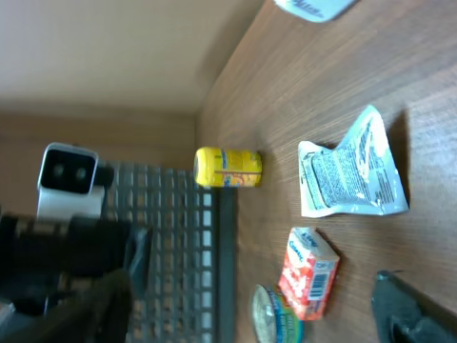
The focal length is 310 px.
Operator: Would packing the packet near (310, 257) away shrink the tally of items left of the gripper in the camera's view?
Robot: no
Operator: The packet near (310, 257) would end up on which side, right or left, if the picture were turned through 360°?
Robot: right
